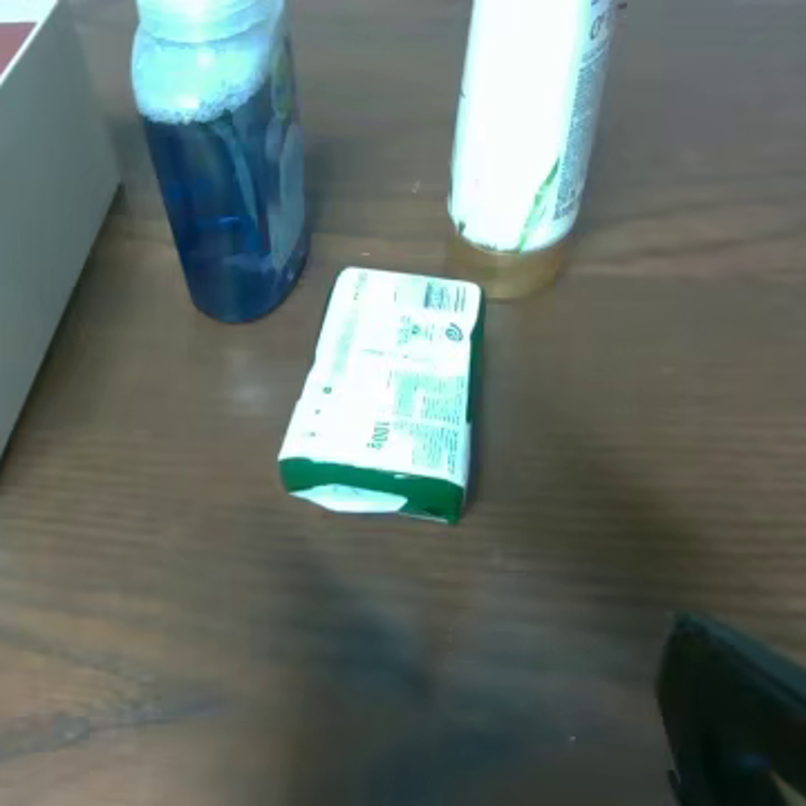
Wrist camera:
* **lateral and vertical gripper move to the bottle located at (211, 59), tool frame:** 2.7 cm to the left, 7.4 cm up
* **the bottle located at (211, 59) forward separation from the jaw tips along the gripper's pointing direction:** 16.6 cm
